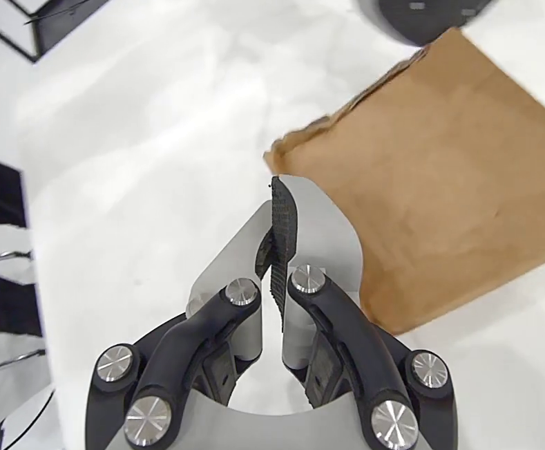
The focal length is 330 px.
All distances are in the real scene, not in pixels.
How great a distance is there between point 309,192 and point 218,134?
158 mm

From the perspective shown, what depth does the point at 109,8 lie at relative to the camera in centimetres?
35.6

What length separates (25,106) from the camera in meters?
0.35

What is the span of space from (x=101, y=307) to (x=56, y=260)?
6.7 cm

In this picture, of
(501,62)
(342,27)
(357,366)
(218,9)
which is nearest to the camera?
(357,366)

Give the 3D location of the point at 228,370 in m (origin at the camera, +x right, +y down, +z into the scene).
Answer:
(-0.011, 0.035, 0.084)

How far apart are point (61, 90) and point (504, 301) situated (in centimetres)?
41.8

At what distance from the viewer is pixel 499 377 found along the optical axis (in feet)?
0.48

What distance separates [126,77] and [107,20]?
0.350 ft

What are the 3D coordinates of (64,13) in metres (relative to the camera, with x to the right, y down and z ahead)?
(-0.644, -0.644, 0.961)

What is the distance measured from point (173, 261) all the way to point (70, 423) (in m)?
0.12

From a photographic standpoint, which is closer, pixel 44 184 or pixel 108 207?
pixel 108 207

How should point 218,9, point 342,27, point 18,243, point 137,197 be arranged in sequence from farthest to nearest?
point 18,243 → point 218,9 → point 137,197 → point 342,27

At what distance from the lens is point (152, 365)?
0.07 metres

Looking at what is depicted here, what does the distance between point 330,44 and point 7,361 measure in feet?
3.98

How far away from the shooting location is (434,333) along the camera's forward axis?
160mm

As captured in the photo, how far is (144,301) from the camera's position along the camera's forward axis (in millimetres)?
227

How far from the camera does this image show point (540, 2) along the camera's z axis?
17.8 cm

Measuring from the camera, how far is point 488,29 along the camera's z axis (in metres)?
0.19

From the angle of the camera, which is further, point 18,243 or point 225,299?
point 18,243

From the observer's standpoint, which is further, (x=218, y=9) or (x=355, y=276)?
(x=218, y=9)

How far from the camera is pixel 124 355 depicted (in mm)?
76

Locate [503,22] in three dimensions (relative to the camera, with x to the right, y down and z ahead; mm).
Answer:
(145, -126, 184)
